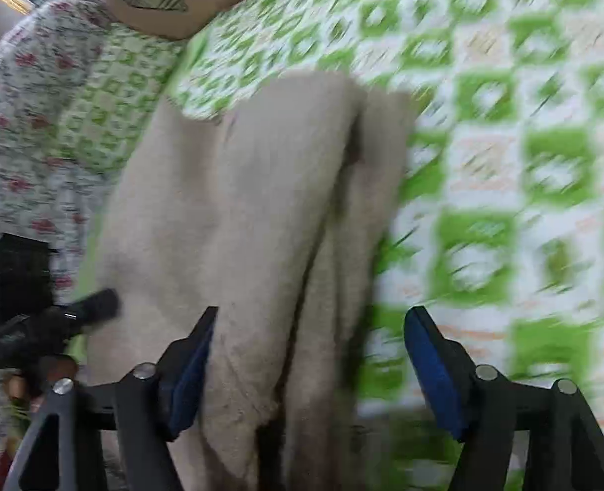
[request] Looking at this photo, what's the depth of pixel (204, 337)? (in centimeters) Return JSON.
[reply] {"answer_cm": 9.6}
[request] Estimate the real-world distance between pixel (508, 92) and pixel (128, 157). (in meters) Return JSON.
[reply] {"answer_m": 0.639}
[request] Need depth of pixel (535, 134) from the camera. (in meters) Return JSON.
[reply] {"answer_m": 0.106}
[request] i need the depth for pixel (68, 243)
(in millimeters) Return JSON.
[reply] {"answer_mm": 491}
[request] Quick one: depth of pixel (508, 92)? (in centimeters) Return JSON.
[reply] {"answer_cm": 12.0}
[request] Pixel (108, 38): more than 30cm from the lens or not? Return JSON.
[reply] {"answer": true}
